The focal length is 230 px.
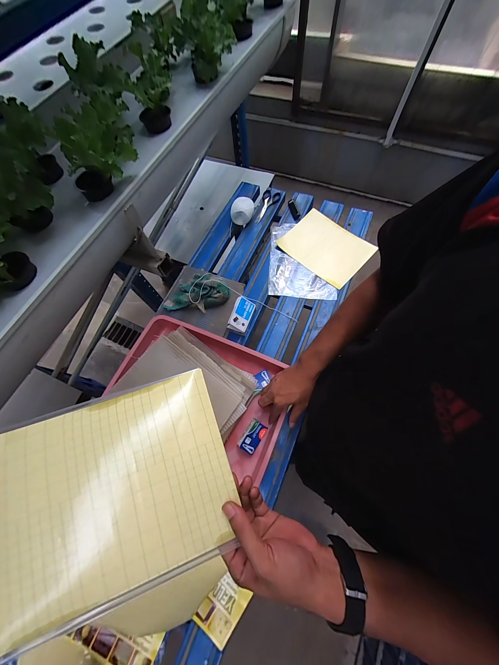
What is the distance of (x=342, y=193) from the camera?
1.916 metres

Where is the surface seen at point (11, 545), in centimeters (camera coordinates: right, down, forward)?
(-24.0, 21.4, 22.8)

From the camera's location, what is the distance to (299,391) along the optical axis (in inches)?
17.72

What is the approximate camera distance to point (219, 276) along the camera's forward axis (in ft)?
2.267

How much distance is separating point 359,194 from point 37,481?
7.741 ft

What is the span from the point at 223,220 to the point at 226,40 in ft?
1.391

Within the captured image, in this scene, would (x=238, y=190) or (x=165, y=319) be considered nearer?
(x=165, y=319)

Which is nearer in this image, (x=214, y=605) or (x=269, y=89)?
(x=214, y=605)

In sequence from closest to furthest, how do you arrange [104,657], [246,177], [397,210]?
1. [104,657]
2. [246,177]
3. [397,210]

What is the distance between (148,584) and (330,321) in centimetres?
44.3

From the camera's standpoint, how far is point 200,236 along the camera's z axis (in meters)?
1.377

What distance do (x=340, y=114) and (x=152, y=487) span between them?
2.203 m

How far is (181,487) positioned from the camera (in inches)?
10.42

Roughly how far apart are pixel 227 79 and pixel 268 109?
4.548 feet

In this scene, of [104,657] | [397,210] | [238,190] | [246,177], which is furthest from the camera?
[397,210]

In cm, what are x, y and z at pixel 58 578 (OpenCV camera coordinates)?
(-18.9, 24.4, 22.4)

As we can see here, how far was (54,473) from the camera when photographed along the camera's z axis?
0.251 m

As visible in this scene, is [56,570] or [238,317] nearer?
[56,570]

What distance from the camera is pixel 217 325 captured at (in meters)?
0.640

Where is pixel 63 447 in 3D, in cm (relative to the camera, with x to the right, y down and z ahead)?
(-21.4, 13.2, 26.0)

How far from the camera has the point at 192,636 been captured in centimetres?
41.2

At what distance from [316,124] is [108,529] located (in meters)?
2.303

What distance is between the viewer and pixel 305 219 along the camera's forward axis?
2.451ft
